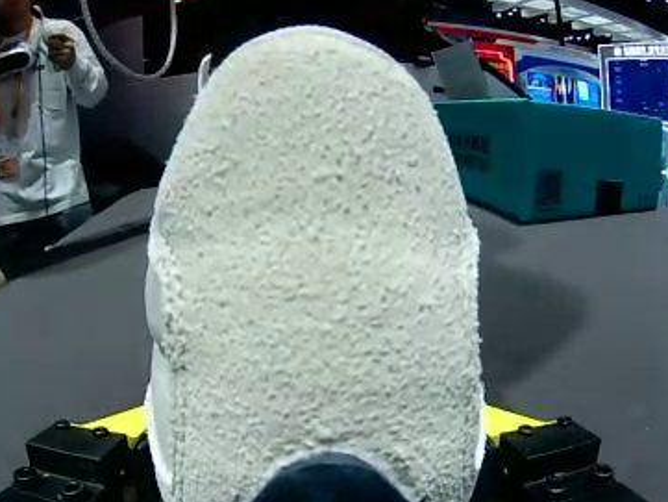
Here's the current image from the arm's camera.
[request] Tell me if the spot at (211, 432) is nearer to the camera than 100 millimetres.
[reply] yes
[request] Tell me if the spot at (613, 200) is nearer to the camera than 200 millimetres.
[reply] no
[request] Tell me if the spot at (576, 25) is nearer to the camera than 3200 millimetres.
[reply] no
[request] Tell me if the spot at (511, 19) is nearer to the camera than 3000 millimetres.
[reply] no
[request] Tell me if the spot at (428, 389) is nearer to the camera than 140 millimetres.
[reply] yes
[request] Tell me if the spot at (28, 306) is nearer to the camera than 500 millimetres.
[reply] yes
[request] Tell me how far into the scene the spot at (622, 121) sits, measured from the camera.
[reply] 392 millimetres
